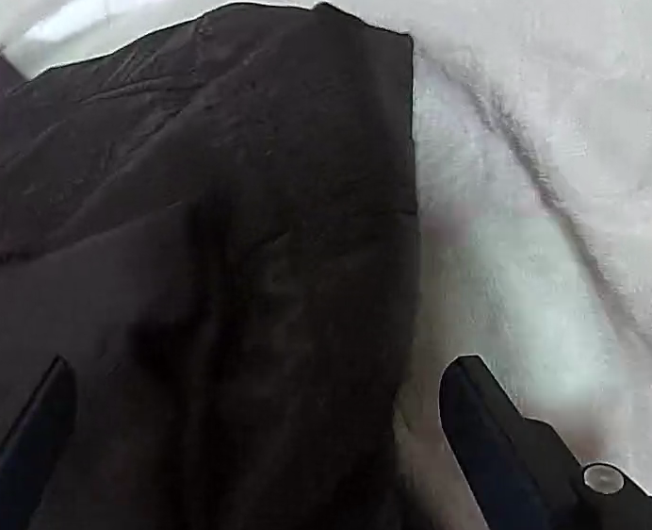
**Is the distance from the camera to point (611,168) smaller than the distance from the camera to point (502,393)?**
nope

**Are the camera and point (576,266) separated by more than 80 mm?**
yep

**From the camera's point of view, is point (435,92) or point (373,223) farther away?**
point (435,92)

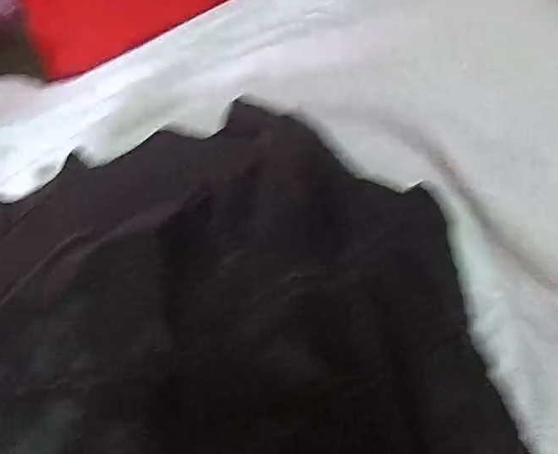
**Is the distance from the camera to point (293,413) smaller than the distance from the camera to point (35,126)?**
yep

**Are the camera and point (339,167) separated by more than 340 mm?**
nope

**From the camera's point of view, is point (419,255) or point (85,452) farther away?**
point (419,255)

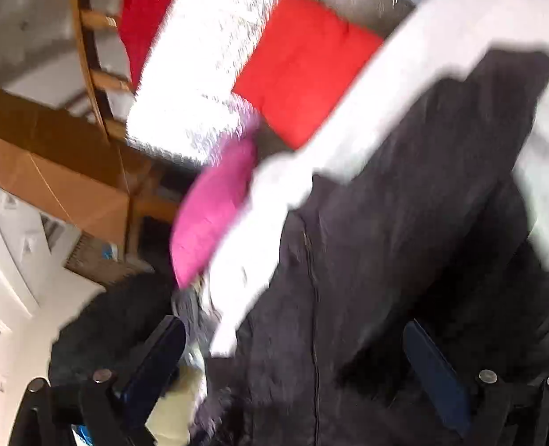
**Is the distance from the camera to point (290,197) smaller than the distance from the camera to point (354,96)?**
nope

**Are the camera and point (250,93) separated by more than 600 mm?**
yep

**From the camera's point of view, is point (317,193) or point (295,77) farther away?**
point (295,77)

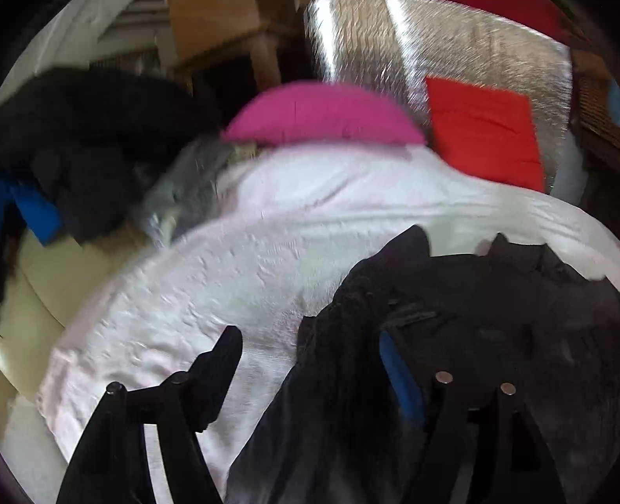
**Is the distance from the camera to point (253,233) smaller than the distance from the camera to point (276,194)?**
yep

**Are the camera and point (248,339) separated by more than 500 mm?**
nope

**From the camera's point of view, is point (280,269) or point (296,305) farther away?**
point (280,269)

